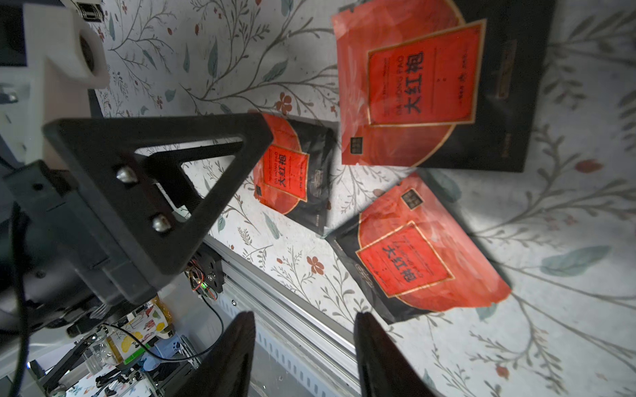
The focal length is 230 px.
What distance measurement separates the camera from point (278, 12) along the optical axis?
14.7 cm

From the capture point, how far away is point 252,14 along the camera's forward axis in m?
0.159

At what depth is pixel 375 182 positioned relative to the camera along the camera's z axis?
0.151 metres

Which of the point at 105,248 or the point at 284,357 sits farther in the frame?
the point at 284,357

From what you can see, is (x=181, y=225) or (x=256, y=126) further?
(x=256, y=126)

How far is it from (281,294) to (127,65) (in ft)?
1.160

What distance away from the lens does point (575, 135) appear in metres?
0.096

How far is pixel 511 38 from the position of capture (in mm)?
94

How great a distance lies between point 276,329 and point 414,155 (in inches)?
10.42

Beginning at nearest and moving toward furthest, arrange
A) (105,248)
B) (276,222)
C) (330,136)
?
(105,248) → (330,136) → (276,222)

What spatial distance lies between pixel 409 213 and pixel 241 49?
0.556ft

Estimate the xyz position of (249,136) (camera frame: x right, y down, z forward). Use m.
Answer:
(-0.036, -0.030, 0.116)

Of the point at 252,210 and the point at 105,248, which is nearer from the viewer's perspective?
the point at 105,248

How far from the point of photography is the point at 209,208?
0.104m

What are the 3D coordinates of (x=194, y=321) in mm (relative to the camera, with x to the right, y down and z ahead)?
(-287, 265, 515)

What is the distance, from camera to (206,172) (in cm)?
26.9

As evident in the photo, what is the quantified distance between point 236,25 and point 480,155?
185 millimetres

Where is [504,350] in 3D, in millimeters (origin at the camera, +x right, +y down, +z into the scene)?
(109, 83, 142)

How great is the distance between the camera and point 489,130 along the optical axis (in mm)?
108

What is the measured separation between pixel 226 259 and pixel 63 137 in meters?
0.264

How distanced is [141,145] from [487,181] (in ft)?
0.531

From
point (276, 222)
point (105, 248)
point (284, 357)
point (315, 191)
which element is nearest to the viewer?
point (105, 248)

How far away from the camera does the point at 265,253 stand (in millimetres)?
252
